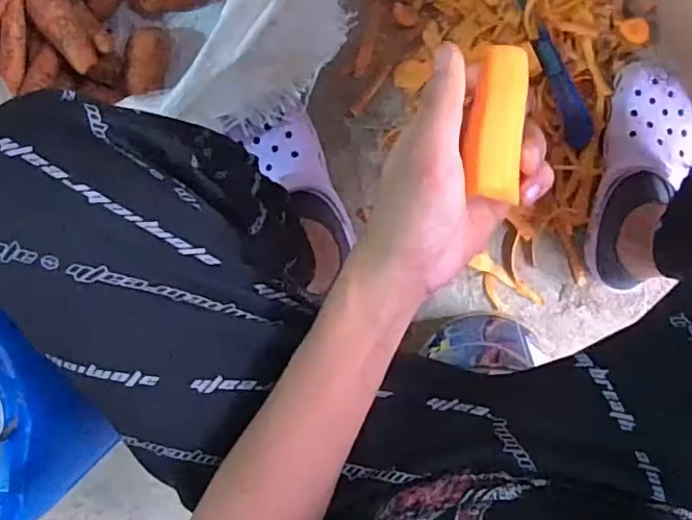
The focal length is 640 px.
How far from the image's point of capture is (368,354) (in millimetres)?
329

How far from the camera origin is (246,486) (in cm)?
32.5

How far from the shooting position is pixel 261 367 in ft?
1.165

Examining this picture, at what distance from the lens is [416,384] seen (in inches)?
15.50

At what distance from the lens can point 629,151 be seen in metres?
0.596

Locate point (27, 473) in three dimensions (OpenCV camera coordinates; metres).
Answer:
(-0.274, 0.181, 0.476)

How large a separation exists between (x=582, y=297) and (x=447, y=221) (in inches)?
17.86

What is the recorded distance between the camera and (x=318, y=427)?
0.326 meters

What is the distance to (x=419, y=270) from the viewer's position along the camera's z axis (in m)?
0.316

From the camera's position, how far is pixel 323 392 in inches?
12.74

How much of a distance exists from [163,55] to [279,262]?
32.2 centimetres

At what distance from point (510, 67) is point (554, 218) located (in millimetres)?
415

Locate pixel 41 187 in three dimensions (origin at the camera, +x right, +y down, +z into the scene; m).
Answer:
(-0.151, -0.034, 0.289)

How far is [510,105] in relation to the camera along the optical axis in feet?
0.948

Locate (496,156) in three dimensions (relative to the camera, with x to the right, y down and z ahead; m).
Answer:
(0.070, -0.049, 0.293)
